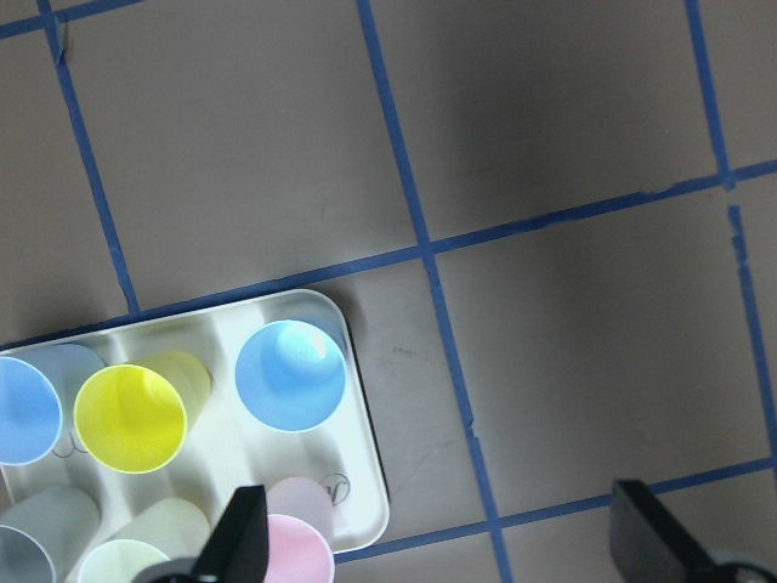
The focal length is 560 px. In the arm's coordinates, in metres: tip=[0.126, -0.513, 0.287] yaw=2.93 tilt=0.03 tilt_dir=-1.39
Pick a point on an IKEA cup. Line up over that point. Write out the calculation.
IKEA cup: at (44, 373)
Where the gripper would land: (414, 333)
Error right in the image ≈ -0.251 m
Error up in the image ≈ -0.010 m
Image right, in the arm's axes = (cos(yaw), sin(yaw)) = (cos(2.93), sin(2.93)) = (-0.978, 0.210)
Image up, in the arm's axes = (-sin(yaw), cos(yaw)) = (-0.210, -0.978)
Move = error right × image right + error up × image up = -0.251 × (-0.978, 0.210) + (-0.010) × (-0.210, -0.978) = (0.248, -0.043) m
New position = tip + move = (0.126, -0.513) + (0.248, -0.043) = (0.374, -0.556) m
Distance to move = √(0.248² + (-0.043)²) = 0.252 m
Lined up already (within 0.02 m)? 0.252 ≥ 0.02, so no
